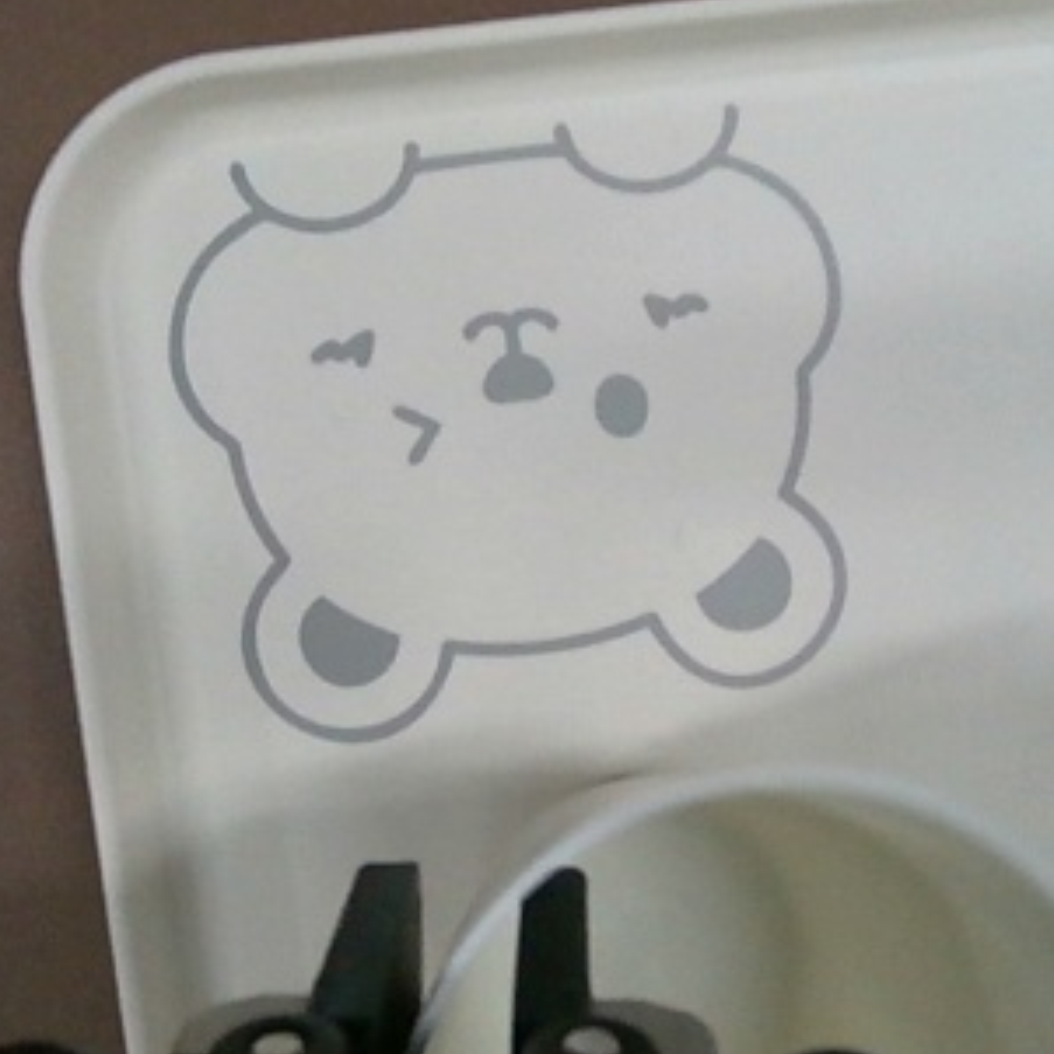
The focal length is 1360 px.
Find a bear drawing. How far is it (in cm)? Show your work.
Pixel: (516, 421)
Endpoints: (229, 458), (819, 375)
Span in the image = √((819 − 229)² + (458 − 375)²) = 596 px
Physical span ≈ 9.2 cm
Distance = focal length × physical span / span in the image = 1360 × 9.2 / 596 = 21.0 cm
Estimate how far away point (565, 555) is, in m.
0.21
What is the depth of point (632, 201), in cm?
21.1
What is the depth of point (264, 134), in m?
0.21
